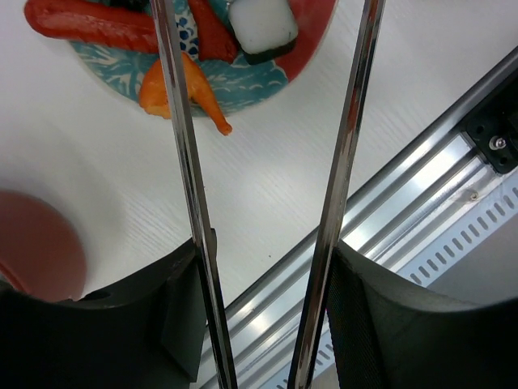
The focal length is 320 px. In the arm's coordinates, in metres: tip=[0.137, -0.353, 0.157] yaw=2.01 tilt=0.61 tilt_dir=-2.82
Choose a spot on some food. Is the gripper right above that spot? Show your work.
Food: at (265, 27)
Going straight down, the gripper lands at: (254, 173)
Error right in the image ~ 0.008 m
Error up in the image ~ 0.112 m
Image right, in the arm's axes = (cos(yaw), sin(yaw)) = (cos(2.01), sin(2.01)) = (-0.425, 0.905)
Image up, in the arm's axes = (-sin(yaw), cos(yaw)) = (-0.905, -0.425)
Move = error right * image right + error up * image up = 0.008 * (-0.425, 0.905) + 0.112 * (-0.905, -0.425) = (-0.105, -0.040) m
New position = tip + move = (0.137, -0.353) + (-0.105, -0.040) = (0.032, -0.393) m
Length of the move = sqrt((-0.105)**2 + (-0.040)**2) = 0.112 m
Lined up (within 0.02 m)? 0.112 >= 0.02, so no
